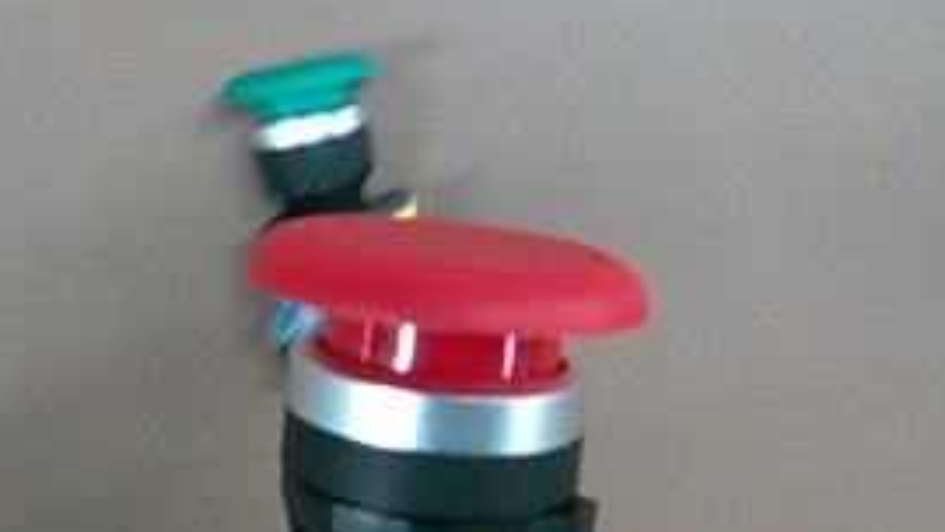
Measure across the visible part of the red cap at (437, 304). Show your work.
Actual size ≈ 3.6 cm
Edges: (268, 293), (642, 318)
Apparent size = √((642 - 268)² + (318 - 293)²) = 375 px
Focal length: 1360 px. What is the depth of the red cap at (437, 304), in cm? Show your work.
Distance = focal length × actual size / apparent size = 1360 × 3.6 / 375 = 13.1 cm
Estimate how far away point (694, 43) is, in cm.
35.7
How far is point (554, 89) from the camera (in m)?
0.357
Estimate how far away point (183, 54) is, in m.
0.353
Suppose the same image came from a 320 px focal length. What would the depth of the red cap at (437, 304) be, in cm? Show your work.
Distance = focal length × actual size / apparent size = 320 × 3.6 / 375 = 3.1 cm
